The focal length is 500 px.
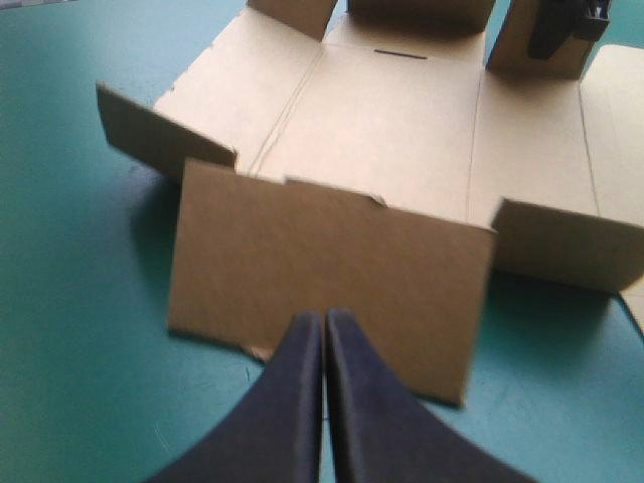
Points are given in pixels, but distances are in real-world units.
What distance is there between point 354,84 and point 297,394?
16.14 inches

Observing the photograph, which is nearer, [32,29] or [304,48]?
[304,48]

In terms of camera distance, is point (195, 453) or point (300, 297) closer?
point (195, 453)

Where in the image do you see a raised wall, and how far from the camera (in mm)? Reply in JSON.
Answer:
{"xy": [322, 272], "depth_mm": 294}

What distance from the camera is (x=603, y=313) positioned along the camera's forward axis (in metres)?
0.329

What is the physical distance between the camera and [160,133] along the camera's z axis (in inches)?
13.32

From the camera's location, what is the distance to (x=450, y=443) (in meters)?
0.066

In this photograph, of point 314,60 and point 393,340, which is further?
point 314,60

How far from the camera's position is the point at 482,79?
0.469 meters

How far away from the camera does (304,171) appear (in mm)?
381

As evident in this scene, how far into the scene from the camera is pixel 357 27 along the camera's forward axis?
1.742ft

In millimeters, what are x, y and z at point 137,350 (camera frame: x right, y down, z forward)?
(-109, 81, 302)

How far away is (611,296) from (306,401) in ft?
1.079

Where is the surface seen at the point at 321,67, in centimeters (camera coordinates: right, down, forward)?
(0.3, -14.2, 47.6)

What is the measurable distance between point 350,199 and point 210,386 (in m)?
0.135

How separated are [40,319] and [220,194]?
5.51 inches

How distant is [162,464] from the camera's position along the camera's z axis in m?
0.258

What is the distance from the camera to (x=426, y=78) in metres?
0.469
